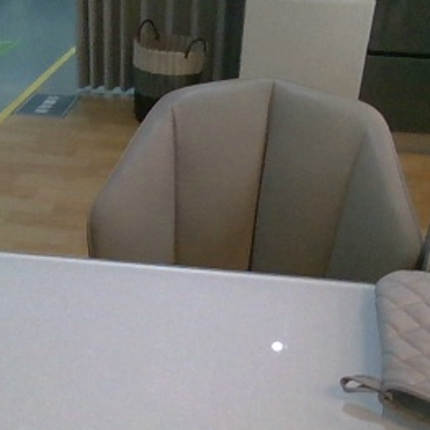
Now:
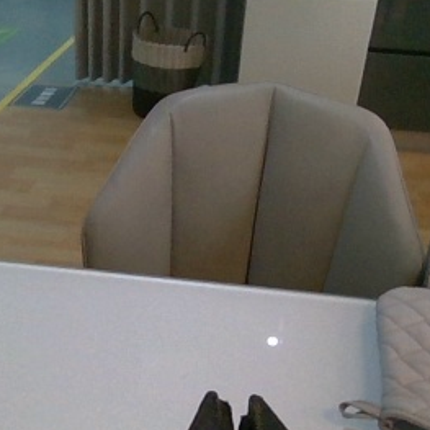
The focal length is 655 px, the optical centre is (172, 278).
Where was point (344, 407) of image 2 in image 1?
[345, 382]
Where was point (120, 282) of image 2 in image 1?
[125, 270]
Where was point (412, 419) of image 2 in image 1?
[411, 391]
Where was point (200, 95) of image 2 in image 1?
[200, 91]
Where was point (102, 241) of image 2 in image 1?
[106, 237]
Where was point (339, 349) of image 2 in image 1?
[340, 329]
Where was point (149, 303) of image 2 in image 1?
[154, 290]
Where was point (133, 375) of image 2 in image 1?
[140, 356]
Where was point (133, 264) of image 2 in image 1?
[138, 255]
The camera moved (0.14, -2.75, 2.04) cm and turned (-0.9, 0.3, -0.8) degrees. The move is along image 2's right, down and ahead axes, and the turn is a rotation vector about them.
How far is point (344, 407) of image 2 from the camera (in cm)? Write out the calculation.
Same point in image 1: (345, 382)
Lens distortion: small
Corrected for the turn = (345, 382) rotated by (0.9, -0.3, 0.8) degrees = (340, 374)
Disparity in y = 374 - 407 = -33 px
Pixels from centre = 374 - 278 = 96 px
Depth = (focal length * move down - pixels from centre * move ahead) / disparity = (655 * (-2.75) - 96 * 2.04) / (-33) = (-1801.25 - 195.84) / (-33) = -1997.09 / (-33) = 60.5 cm
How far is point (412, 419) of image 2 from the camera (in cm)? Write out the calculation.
Same point in image 1: (411, 391)
Lens distortion: small
Corrected for the turn = (411, 391) rotated by (0.9, -0.3, 0.8) degrees = (405, 384)
Disparity in y = 384 - 419 = -35 px
Pixels from centre = 384 - 278 = 106 px
Depth = (focal length * move down - pixels from centre * move ahead) / disparity = (655 * (-2.75) - 106 * 2.04) / (-35) = (-1801.25 - 216.24) / (-35) = -2017.49 / (-35) = 57.6 cm
